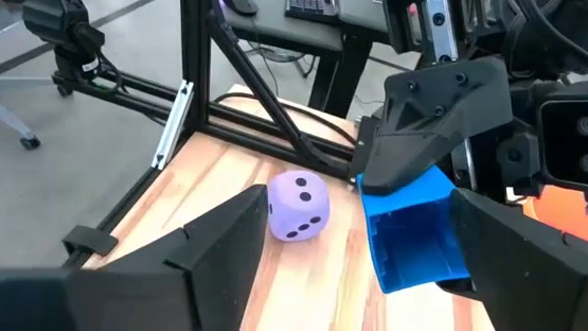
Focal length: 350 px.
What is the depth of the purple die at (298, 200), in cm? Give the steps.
Real size ≈ 9.8 cm
Edges: (298, 171), (298, 240)
Size in pixels = 240 - 171 = 69 px
Depth = focal length × real size / size in pixels = 350 × 9.8 / 69 = 49.7 cm
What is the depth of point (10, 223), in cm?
121.4
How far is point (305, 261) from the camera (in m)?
0.493
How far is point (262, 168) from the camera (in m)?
0.597
